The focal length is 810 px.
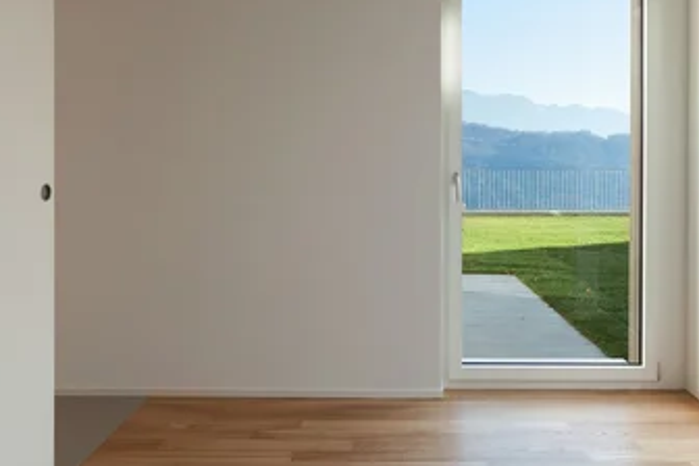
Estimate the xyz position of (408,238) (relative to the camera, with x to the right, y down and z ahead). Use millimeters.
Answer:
(311, 24, 4239)

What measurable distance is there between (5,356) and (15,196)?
1.62 feet

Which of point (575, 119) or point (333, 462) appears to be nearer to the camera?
point (333, 462)

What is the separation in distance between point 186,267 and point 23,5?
6.44ft

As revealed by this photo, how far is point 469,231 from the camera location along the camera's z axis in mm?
4417

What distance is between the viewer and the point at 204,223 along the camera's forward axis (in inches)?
168

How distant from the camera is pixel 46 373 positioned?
111 inches

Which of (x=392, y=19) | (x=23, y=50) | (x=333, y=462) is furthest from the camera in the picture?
(x=392, y=19)

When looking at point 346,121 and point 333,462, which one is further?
point 346,121

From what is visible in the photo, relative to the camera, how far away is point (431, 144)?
4.20m

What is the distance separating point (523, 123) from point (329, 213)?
1.17 m

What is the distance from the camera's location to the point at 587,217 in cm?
442

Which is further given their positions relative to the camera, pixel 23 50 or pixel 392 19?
pixel 392 19

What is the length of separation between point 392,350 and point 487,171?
3.58ft

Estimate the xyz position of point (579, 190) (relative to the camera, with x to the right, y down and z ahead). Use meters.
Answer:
(1.26, -0.24, 4.41)

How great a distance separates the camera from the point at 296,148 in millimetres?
4221

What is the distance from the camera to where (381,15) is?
4.14 metres

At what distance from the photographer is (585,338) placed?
14.7ft

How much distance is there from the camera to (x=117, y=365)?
170 inches

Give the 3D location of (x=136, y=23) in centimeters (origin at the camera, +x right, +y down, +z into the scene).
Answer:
(-111, -109, 417)

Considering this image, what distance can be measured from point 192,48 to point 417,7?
1.19m

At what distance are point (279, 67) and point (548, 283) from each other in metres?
1.86

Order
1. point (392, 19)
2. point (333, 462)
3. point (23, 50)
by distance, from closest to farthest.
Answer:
point (23, 50), point (333, 462), point (392, 19)
